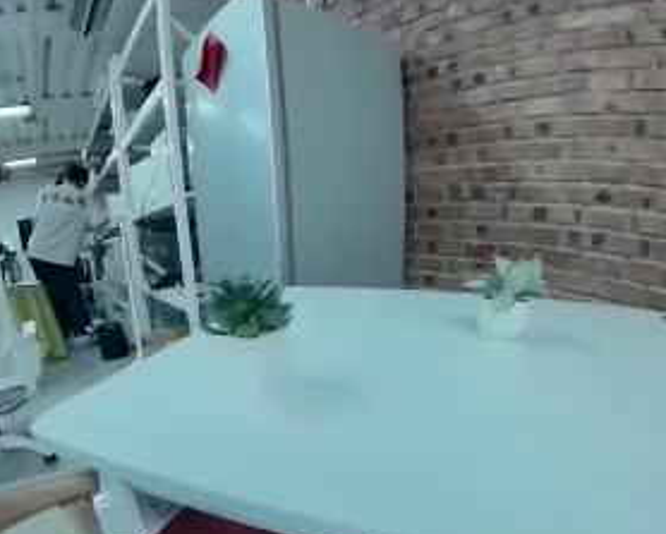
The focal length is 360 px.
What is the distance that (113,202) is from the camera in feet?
7.098

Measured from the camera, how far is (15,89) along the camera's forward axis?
10.081 feet

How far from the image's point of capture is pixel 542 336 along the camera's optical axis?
403 mm

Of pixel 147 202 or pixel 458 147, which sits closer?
pixel 458 147

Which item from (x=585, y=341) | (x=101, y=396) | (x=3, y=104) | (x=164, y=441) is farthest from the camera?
(x=3, y=104)

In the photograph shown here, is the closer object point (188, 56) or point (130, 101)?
point (188, 56)

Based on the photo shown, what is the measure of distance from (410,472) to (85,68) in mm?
4448

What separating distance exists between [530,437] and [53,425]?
0.316 metres

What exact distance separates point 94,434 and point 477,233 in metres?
1.138

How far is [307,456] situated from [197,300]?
48.26 inches

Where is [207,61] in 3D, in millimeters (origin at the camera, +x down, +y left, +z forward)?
(-620, 334, 1002)

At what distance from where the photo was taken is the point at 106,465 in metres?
0.157

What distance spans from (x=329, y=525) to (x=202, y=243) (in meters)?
1.195

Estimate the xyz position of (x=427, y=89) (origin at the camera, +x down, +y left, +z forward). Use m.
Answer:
(-0.580, -0.315, 1.201)

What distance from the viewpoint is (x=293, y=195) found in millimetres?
927

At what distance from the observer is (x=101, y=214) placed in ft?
8.731

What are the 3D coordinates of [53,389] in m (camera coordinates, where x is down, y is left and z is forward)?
(0.653, 1.656, 1.649)

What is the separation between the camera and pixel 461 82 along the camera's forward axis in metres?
1.112

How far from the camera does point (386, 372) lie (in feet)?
0.945

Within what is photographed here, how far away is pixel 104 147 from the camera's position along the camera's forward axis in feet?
9.488

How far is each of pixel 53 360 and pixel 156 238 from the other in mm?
1245

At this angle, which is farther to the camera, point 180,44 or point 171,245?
point 171,245

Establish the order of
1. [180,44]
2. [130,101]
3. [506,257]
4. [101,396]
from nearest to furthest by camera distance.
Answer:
[101,396] < [506,257] < [180,44] < [130,101]
